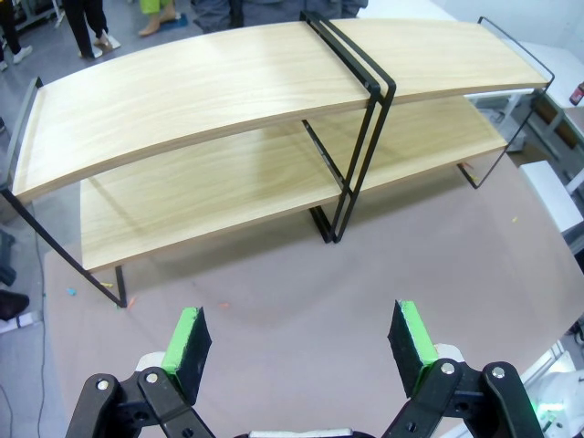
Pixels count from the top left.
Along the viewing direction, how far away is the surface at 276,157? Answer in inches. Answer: Close to 20.8in.
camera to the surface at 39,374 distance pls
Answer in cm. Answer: Close to 105.3cm.
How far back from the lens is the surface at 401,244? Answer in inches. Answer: I'd estimate 25.2in.
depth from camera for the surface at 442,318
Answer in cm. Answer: Roughly 56.5cm from the viewpoint.
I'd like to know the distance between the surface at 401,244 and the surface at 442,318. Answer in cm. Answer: They're about 16.9cm apart.
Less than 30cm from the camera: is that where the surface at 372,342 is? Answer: nope
